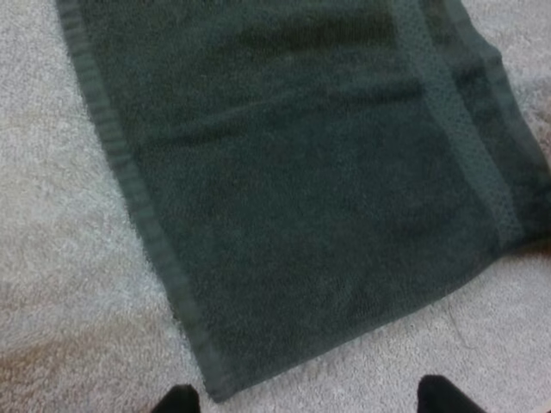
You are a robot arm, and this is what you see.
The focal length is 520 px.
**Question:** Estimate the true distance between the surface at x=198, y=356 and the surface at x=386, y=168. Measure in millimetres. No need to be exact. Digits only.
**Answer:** 162

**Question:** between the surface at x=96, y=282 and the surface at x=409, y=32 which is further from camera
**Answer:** surface at x=409, y=32

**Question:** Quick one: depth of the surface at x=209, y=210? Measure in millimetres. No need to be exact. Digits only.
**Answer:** 294

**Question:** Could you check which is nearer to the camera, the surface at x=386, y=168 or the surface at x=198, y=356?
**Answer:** surface at x=198, y=356

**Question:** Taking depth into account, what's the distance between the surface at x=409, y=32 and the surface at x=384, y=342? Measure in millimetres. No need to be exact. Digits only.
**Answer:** 209

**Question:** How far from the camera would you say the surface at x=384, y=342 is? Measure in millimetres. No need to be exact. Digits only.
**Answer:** 307

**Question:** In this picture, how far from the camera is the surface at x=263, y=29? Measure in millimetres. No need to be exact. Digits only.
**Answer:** 325

